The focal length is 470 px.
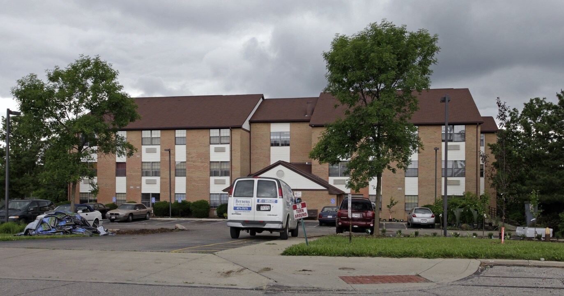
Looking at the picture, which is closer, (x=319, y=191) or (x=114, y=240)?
(x=114, y=240)

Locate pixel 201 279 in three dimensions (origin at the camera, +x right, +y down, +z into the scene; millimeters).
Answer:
(-1514, 2456, 8805)

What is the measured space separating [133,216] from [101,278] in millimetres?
30453

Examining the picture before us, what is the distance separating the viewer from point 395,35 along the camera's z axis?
19359 mm

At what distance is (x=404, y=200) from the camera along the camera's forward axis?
1738 inches

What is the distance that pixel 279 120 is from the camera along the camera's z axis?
4859cm

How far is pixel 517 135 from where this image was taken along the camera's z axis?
38.2 meters

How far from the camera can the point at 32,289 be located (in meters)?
7.92

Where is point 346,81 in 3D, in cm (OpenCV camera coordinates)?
(275, -287, 2020)

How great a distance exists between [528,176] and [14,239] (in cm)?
3153

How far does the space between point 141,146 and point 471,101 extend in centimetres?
3354

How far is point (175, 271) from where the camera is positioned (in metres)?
9.48

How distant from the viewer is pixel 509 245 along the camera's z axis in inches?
528

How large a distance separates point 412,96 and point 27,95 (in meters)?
18.2

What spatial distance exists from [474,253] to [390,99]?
28.9ft

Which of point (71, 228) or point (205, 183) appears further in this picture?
point (205, 183)

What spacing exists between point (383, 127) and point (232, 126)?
92.6ft

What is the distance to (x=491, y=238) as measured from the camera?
59.2 ft

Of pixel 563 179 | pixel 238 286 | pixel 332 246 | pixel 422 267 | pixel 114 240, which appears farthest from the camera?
pixel 563 179

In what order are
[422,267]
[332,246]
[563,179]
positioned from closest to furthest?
[422,267], [332,246], [563,179]

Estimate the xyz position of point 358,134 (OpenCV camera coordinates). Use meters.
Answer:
(3.33, -0.58, 20.38)

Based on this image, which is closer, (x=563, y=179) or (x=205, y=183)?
(x=563, y=179)

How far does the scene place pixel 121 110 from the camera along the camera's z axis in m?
24.7
